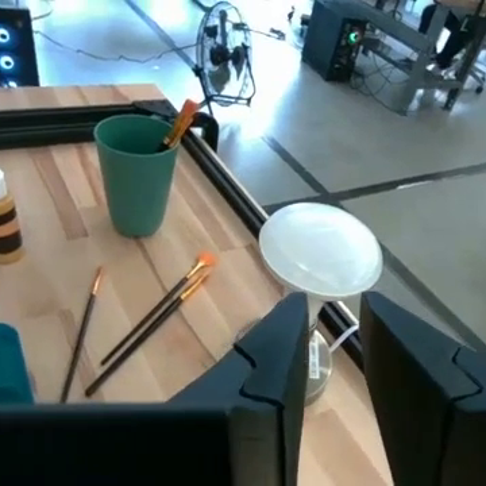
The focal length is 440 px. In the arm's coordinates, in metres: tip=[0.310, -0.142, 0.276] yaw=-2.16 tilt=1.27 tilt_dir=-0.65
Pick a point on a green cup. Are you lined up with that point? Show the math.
Green cup: pixel (137, 168)
Going straight down, the gripper lands: below the image
Gap right in the image ≈ -0.150 m
Gap up in the image ≈ 0.327 m
Image right, in the arm's axes = (cos(yaw), sin(yaw)) = (cos(-2.16), sin(-2.16)) = (-0.556, -0.831)
Image up, in the arm's axes = (-sin(yaw), cos(yaw)) = (0.831, -0.556)
Move = gap right · image right + gap up · image up = -0.150 · (-0.556, -0.831) + 0.327 · (0.831, -0.556) = (0.355, -0.057) m
Goal = tip + move = (0.310, -0.142) + (0.355, -0.057) = (0.665, -0.199) m
Distance to move = √(0.355² + (-0.057)²) = 0.360 m
Lined up (within 0.02 m)? 0.360 ≥ 0.02, so no
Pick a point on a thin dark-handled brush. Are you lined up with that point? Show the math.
Thin dark-handled brush: pixel (97, 278)
Going straight down, the gripper lands: below the image
Gap right in the image ≈ -0.175 m
Gap up in the image ≈ 0.262 m
Image right, in the arm's axes = (cos(yaw), sin(yaw)) = (cos(-2.16), sin(-2.16)) = (-0.556, -0.831)
Image up, in the arm's axes = (-sin(yaw), cos(yaw)) = (0.831, -0.556)
Move = gap right · image right + gap up · image up = -0.175 · (-0.556, -0.831) + 0.262 · (0.831, -0.556) = (0.315, 0.000) m
Goal = tip + move = (0.310, -0.142) + (0.315, 0.000) = (0.625, -0.142) m
Distance to move = √(0.315² + 0.000²) = 0.315 m
Lined up (within 0.02 m)? 0.315 ≥ 0.02, so no
